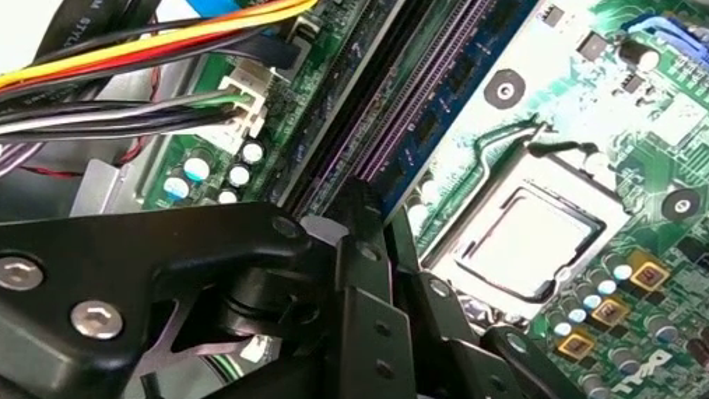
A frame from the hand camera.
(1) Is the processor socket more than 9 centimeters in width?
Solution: Nope
